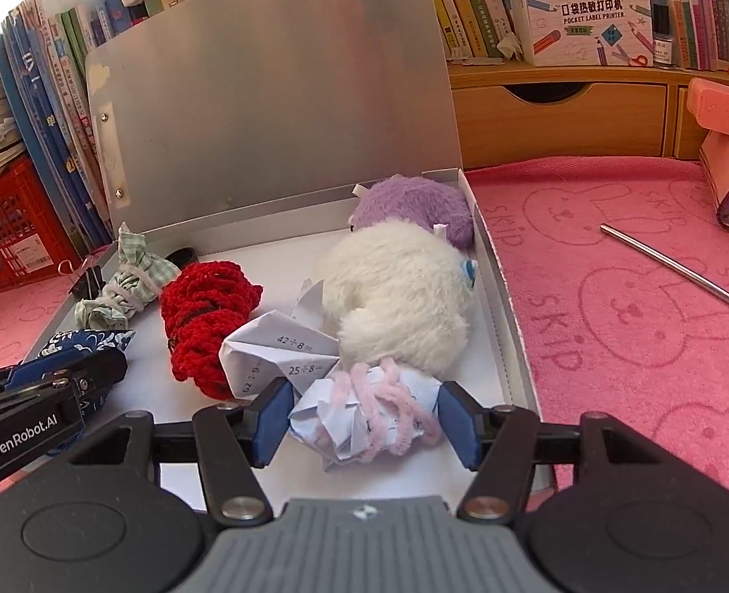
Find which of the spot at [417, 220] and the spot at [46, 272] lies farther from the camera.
the spot at [46, 272]
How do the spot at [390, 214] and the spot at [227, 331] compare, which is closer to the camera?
the spot at [227, 331]
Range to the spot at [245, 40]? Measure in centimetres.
approximately 26.8 cm
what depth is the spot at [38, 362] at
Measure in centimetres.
approximately 20.0 cm
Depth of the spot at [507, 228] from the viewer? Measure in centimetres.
approximately 27.0 cm
